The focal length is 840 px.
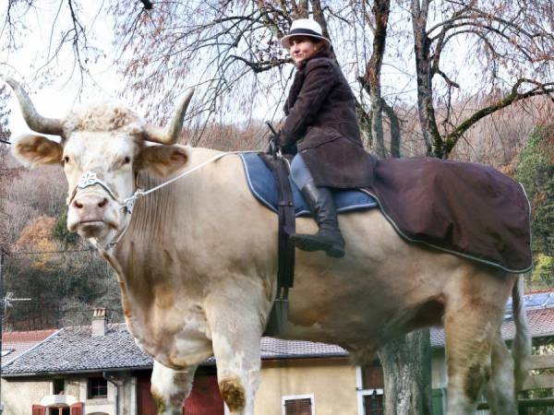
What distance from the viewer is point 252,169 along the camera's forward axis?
19.4ft

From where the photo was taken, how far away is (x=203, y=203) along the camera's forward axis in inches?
226

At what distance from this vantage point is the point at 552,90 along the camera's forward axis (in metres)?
13.1

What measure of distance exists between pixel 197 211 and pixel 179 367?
1.07 m

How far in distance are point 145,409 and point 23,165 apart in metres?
34.9

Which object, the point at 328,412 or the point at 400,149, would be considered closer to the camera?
the point at 400,149

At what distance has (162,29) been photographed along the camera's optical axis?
45.8 feet

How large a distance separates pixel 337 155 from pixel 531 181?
46690 mm

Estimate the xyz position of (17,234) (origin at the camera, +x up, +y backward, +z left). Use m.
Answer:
(-2.43, -75.38, 23.20)

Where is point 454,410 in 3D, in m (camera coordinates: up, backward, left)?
(-1.46, -6.04, -1.27)

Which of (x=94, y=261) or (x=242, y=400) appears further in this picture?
(x=94, y=261)

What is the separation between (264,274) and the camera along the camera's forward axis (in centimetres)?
562

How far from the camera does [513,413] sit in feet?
21.5

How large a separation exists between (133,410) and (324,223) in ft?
116

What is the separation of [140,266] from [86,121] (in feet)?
3.37

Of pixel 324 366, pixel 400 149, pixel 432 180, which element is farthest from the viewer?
pixel 324 366

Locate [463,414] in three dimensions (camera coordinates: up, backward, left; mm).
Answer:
(-1478, -6020, -1333)

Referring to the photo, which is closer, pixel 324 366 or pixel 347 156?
pixel 347 156

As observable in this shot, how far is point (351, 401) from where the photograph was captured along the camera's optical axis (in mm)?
36500

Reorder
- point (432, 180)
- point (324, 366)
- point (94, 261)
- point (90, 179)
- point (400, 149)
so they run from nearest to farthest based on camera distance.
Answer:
point (90, 179)
point (432, 180)
point (400, 149)
point (324, 366)
point (94, 261)

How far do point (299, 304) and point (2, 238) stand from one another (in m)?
21.3

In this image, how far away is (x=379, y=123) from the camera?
13.1 metres

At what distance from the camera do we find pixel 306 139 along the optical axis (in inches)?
235
